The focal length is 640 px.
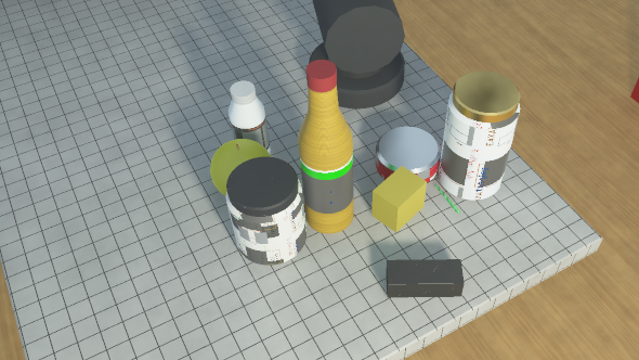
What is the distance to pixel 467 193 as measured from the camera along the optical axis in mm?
790

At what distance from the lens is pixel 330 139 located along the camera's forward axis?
2.193 ft

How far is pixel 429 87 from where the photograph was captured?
3.118 feet

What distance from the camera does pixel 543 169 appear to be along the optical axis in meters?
1.832

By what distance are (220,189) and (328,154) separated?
0.178m

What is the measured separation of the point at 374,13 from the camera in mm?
817

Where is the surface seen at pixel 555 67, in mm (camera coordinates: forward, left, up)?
(2131, -806, 385)

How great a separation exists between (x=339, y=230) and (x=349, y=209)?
0.104ft

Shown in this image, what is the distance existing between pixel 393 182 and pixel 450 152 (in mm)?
77

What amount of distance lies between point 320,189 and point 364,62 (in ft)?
0.782

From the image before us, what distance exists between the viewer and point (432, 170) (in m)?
0.811

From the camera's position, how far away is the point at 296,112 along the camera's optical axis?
0.927 m

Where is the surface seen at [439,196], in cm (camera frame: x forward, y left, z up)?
(81.1, -15.4, -2.1)

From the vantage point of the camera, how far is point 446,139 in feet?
2.494

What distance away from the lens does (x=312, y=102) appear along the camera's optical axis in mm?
645

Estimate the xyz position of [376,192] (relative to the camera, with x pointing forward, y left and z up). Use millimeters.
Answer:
(758, -68, -15)

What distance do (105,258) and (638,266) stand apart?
1.365 metres
